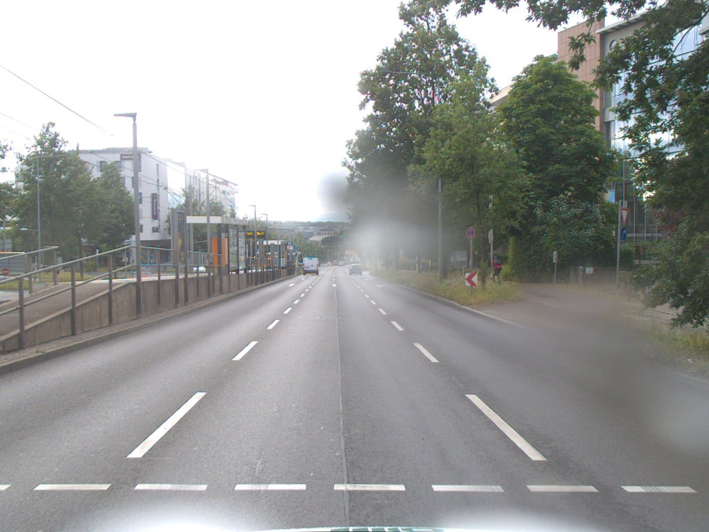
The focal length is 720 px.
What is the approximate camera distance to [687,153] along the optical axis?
458 inches

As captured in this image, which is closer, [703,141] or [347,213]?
[703,141]

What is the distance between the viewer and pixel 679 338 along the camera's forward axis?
12.0 metres

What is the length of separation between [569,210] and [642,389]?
35.0m

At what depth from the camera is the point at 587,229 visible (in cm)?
4210

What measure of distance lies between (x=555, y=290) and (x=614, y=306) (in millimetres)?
9103

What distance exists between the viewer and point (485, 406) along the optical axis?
806 centimetres

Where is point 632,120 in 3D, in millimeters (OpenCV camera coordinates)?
(5066, -2526, 13086)

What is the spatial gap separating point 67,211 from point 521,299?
163 feet

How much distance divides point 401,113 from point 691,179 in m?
28.5

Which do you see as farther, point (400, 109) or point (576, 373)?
point (400, 109)

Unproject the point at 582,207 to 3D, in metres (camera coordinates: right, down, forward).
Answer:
(13.52, -3.30, 42.53)

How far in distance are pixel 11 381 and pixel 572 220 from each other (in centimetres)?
3735

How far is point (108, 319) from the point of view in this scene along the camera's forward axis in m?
16.5

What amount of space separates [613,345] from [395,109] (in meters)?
28.1

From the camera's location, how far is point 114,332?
1508cm

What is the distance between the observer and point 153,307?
2051cm

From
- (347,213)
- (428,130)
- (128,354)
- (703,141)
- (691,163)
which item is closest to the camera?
(703,141)

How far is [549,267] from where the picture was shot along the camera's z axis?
42.9 metres

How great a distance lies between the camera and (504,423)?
7.28 metres

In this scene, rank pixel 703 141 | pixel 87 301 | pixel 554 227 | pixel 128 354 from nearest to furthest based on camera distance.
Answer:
1. pixel 703 141
2. pixel 128 354
3. pixel 87 301
4. pixel 554 227

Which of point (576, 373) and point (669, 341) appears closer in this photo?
point (576, 373)

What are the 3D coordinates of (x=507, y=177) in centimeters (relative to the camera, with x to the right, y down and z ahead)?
(689, -380, 3233)
